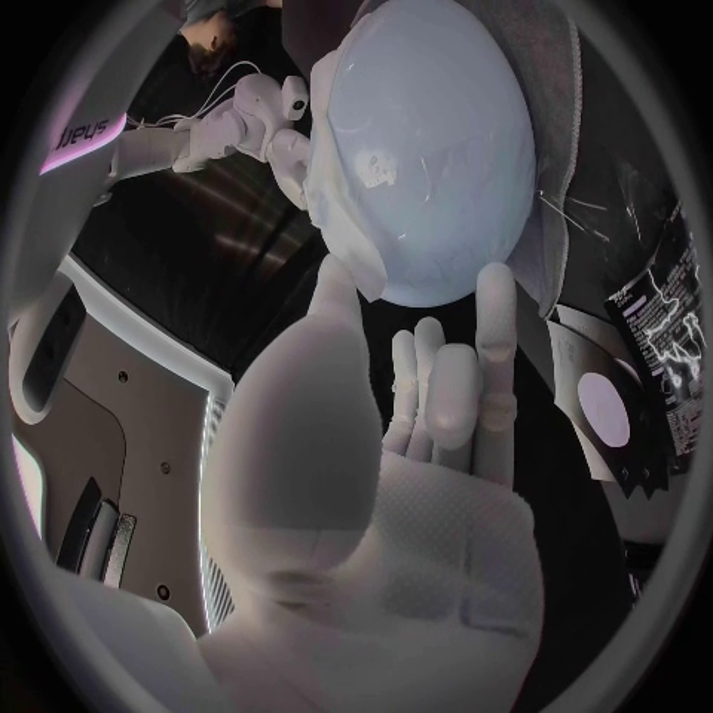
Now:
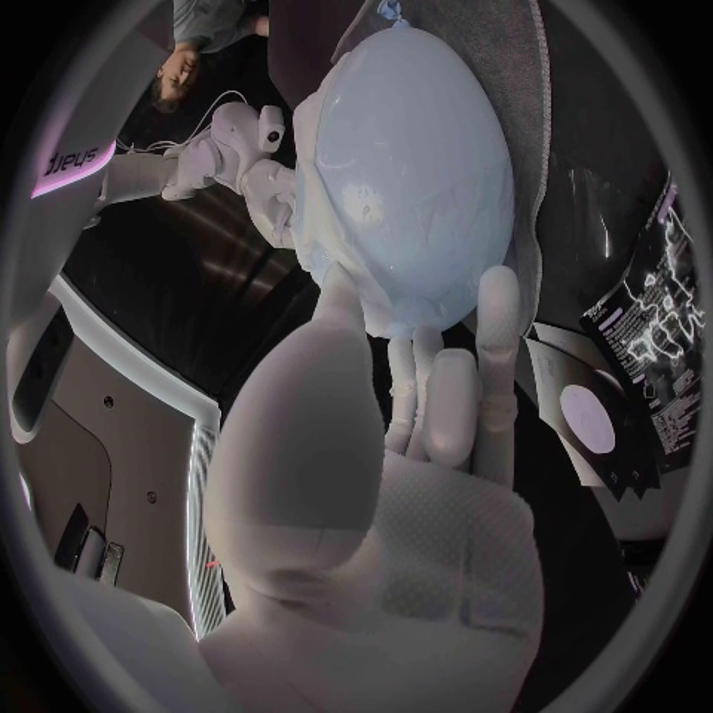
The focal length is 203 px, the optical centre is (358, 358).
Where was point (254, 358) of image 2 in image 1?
[267, 331]
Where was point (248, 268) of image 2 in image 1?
[261, 241]
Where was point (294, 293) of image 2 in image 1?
[309, 265]
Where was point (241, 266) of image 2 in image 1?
[254, 240]
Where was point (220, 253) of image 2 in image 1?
[233, 226]
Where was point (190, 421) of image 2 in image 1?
[204, 393]
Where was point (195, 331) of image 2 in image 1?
[208, 306]
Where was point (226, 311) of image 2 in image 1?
[239, 284]
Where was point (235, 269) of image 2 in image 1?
[248, 243]
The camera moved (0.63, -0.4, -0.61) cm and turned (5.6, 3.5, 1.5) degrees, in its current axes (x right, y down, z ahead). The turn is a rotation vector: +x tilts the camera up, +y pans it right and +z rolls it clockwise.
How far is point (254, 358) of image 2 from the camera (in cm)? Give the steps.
Same point in image 1: (267, 331)
Lens distortion: too large to triangulate
Estimated depth ~ 129.4 cm
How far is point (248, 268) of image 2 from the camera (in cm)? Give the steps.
Same point in image 1: (261, 241)
Lens distortion: too large to triangulate
Estimated depth ~ 97.4 cm
